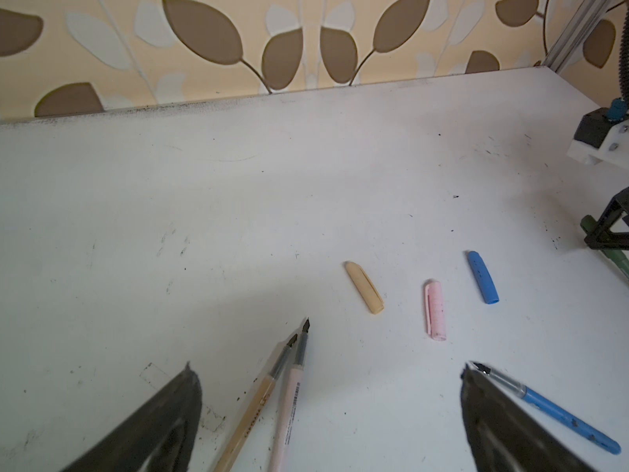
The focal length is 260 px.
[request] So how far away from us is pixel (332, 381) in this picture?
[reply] 239 mm.
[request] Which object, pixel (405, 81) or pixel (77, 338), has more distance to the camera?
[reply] Pixel (405, 81).
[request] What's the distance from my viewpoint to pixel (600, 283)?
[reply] 290 mm.
